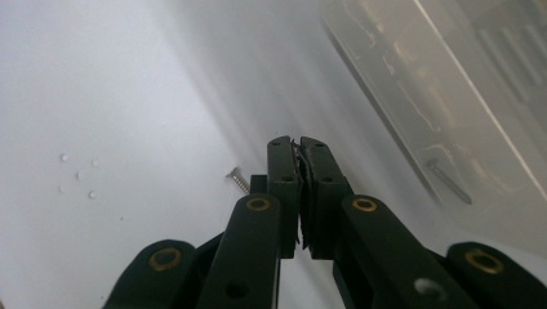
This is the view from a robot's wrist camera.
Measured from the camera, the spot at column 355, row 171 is 135 millimetres away.
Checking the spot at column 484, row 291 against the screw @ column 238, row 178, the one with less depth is the spot at column 484, row 291.
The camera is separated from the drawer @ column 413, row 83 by 140 millimetres.
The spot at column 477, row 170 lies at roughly 137 millimetres from the camera.
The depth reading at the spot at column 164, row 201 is 132 millimetres.
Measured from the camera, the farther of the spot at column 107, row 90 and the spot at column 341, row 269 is the spot at column 107, row 90.
